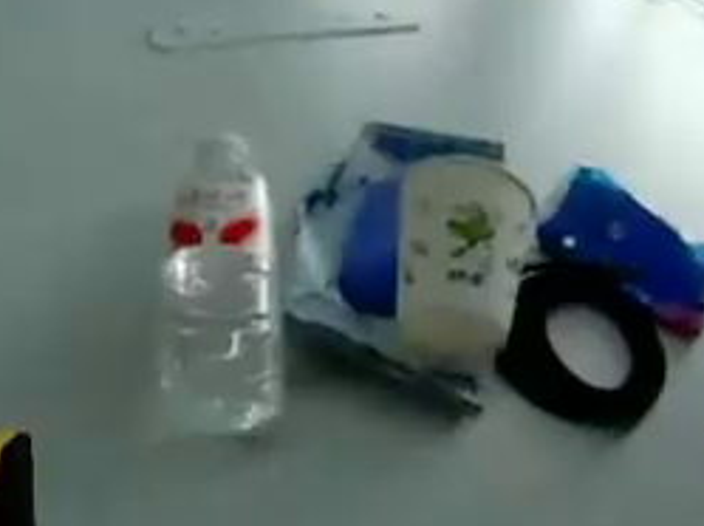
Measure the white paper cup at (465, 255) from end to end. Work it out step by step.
True size ≈ 10.2 cm
Opposite edges: (461, 369), (470, 157)
Apparent size = √((470 - 461)² + (369 - 157)²) = 212 px
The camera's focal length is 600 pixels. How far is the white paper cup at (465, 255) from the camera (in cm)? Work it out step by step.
Depth = focal length × true size / apparent size = 600 × 10.2 / 212 = 28.9 cm
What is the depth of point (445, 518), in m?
0.223
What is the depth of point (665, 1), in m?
1.069
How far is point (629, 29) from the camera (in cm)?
83.2
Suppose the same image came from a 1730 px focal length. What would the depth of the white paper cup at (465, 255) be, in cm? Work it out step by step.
Depth = focal length × true size / apparent size = 1730 × 10.2 / 212 = 83.2 cm
